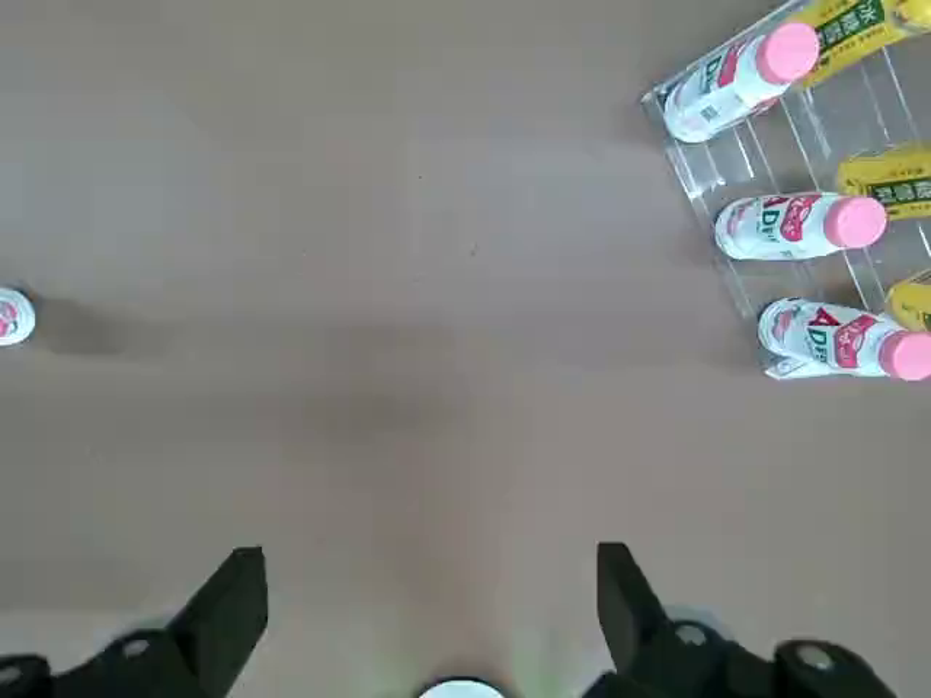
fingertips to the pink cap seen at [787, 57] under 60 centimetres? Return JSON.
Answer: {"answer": true}
